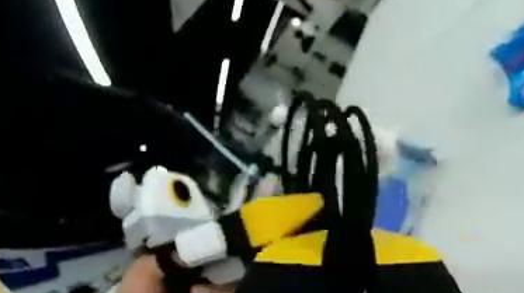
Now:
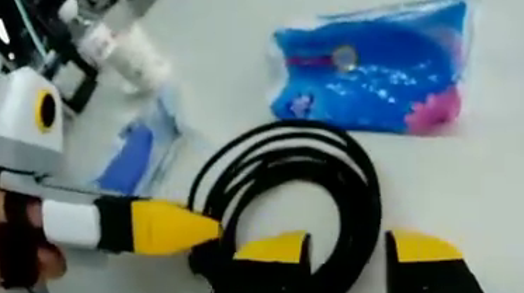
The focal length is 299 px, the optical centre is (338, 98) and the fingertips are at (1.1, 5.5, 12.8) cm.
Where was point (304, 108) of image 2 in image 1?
out of view
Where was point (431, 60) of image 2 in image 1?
out of view
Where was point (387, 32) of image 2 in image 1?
out of view
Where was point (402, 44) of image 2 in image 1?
out of view
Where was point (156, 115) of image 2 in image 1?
[402, 166]
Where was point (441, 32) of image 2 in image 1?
out of view
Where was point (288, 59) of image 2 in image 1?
[504, 67]
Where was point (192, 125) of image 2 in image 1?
[444, 155]
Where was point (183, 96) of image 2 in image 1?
[422, 142]
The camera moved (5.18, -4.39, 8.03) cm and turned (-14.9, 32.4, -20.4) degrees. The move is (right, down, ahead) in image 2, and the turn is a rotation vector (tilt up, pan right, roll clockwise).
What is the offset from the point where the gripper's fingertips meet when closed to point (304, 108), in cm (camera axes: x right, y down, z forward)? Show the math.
Same point in image 1: out of view, so can't triangulate
Estimated depth ≈ 19.7 cm
Right of the camera = (x − centre x) × depth ÷ focal length = (304 − 338) × 19.7 ÷ 299 = -2.2 cm
Down from the camera = (y − centre y) × depth ÷ focal length = (108 − 98) × 19.7 ÷ 299 = 0.7 cm
From the fingertips = (right, down, depth) − fingertips = (-2.2, 0.7, 19.7) − (1.1, 5.5, 12.8) = (-3.3, -4.8, 6.9) cm
Between the fingers? no
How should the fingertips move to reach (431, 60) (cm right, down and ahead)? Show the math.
Same point in image 1: out of view, so can't triangulate
Estimated depth ≈ 16.8 cm
Right of the camera ≈ 5.4 cm
Down from the camera ≈ -2.2 cm
From the fingertips = (right, down, depth) − fingertips = (5.4, -2.2, 16.8) − (1.1, 5.5, 12.8) = (4.3, -7.7, 4.0) cm
Between the fingers? no
